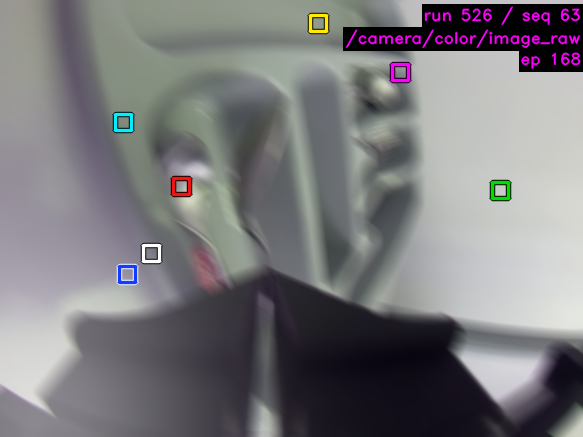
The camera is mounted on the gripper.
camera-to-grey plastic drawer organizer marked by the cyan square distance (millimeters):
57
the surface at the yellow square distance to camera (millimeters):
195
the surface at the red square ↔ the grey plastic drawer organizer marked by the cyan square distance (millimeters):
41
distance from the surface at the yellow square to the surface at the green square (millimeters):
581
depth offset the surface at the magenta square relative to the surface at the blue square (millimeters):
194
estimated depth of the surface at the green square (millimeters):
515
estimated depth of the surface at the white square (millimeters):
74
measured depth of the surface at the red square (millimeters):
95
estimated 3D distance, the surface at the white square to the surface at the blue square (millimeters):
36
